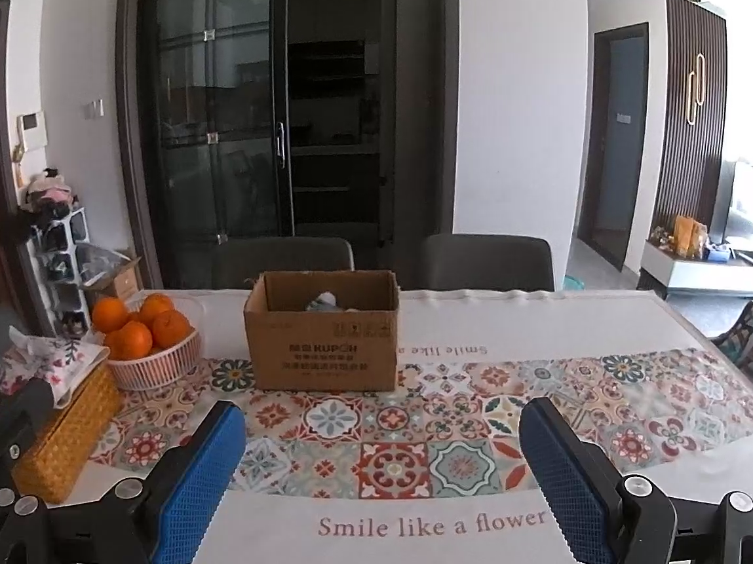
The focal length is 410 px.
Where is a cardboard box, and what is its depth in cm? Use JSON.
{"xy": [323, 345], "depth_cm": 59.9}
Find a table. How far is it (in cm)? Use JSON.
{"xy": [605, 316], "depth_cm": 86.8}
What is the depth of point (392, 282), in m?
0.69
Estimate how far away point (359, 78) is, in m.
3.37
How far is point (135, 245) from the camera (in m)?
1.78
